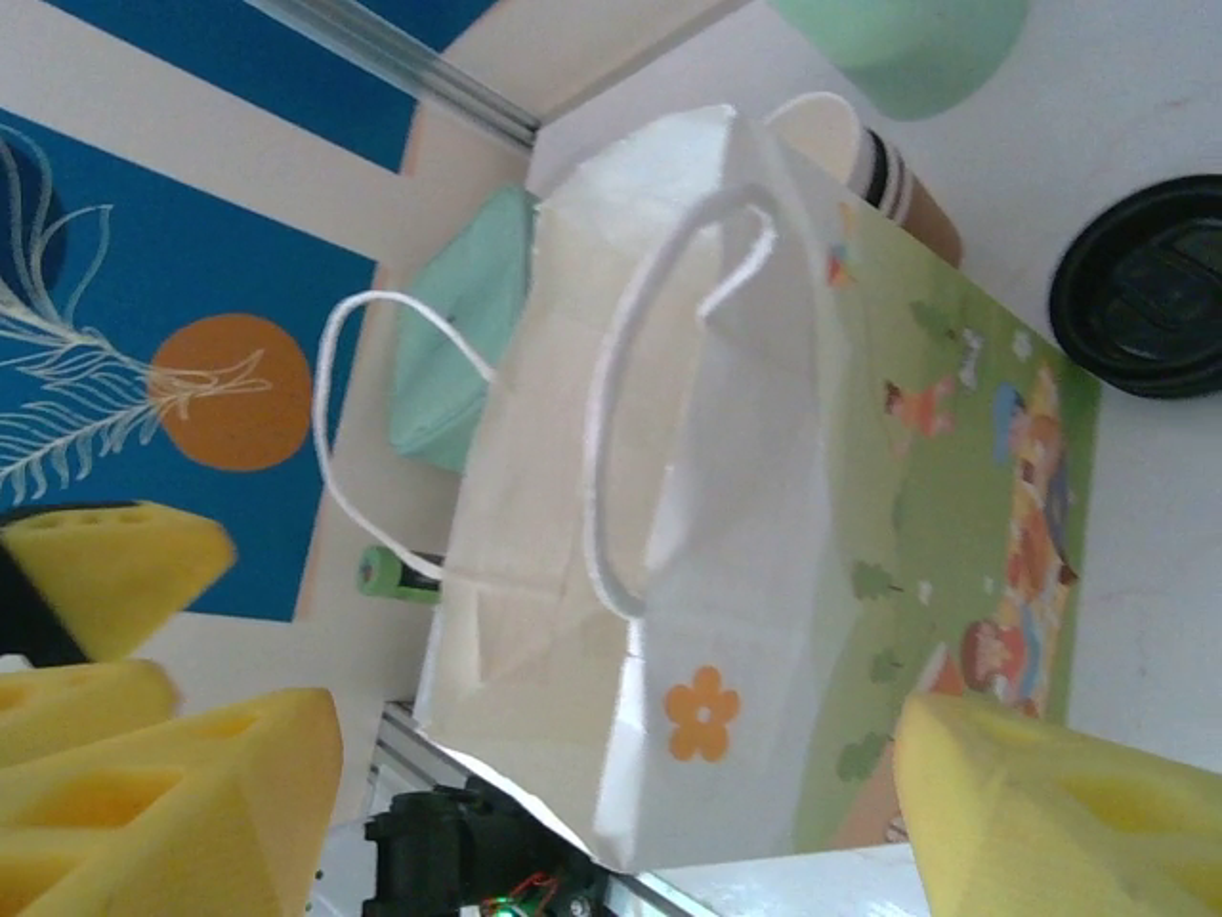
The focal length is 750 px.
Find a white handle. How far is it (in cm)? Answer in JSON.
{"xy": [722, 201], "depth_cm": 20.6}
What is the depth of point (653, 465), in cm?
32.8
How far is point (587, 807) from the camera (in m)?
0.209
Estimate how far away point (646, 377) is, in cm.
29.3
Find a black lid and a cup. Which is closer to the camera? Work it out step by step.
Black lid: pixel (1135, 304), depth ~ 33.2 cm
Cup: pixel (821, 125), depth ~ 37.3 cm
Depths: 33.2 < 37.3
Closer to the camera: black lid
